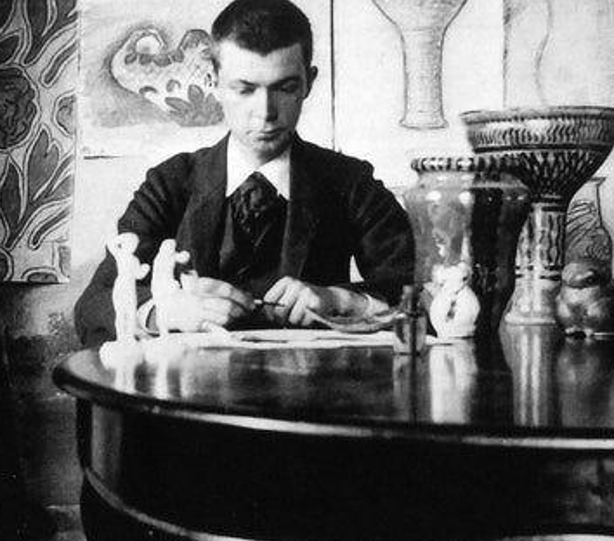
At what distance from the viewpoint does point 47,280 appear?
264 cm

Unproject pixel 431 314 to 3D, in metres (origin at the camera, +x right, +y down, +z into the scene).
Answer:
(0.18, 0.06, 1.64)

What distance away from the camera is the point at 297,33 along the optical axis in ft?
8.31

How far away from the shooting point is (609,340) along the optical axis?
5.45 ft

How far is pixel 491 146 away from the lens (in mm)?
1976

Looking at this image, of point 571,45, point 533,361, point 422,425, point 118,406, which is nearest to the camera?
point 422,425

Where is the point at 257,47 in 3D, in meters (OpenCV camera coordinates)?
(-0.11, -0.51, 2.54)

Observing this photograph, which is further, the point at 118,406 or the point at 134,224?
the point at 134,224

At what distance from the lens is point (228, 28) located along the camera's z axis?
2.56m

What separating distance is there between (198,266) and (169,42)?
0.54 m

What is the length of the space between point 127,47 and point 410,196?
119cm

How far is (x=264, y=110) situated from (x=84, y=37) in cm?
48

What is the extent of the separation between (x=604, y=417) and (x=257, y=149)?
68.0 inches

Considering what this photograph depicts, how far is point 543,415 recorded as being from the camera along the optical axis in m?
0.91

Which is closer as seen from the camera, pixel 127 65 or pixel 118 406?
pixel 118 406

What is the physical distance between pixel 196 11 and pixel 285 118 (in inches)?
13.5

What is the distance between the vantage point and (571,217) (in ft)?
8.17

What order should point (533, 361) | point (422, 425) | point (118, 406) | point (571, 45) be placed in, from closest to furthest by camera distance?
point (422, 425) < point (118, 406) < point (533, 361) < point (571, 45)

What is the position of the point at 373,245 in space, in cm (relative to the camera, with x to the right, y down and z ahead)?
(15, -6, 250)

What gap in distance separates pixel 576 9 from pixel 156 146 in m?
1.00

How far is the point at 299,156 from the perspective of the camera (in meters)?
2.54

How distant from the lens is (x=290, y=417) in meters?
0.91

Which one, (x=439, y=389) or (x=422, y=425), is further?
(x=439, y=389)
